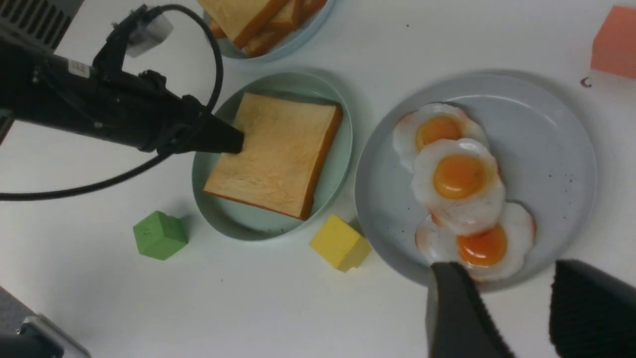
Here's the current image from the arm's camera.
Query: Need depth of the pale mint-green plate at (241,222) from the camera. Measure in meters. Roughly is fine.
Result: 0.46 m.
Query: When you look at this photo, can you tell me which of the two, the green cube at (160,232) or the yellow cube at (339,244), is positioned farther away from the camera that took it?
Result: The green cube.
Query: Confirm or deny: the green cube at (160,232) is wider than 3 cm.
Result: Yes.
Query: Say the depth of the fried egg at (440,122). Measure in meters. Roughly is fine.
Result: 0.39 m.
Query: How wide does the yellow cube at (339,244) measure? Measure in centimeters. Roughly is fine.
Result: 5 cm.
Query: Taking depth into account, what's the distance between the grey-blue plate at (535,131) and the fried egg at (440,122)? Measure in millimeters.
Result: 75 mm.
